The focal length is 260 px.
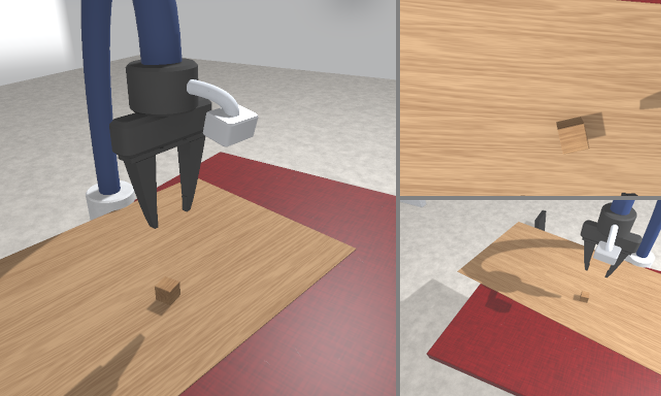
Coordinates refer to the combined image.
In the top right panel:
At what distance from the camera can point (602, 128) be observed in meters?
0.237

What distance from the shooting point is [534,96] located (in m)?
0.234

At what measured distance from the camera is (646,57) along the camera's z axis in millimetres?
222

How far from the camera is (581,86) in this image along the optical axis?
0.755 ft

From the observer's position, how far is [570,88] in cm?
23.1

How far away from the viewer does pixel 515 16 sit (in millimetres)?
221

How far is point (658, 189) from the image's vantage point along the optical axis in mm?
247

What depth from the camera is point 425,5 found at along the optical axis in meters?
0.223

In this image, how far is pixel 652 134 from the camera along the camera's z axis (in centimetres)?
23.6
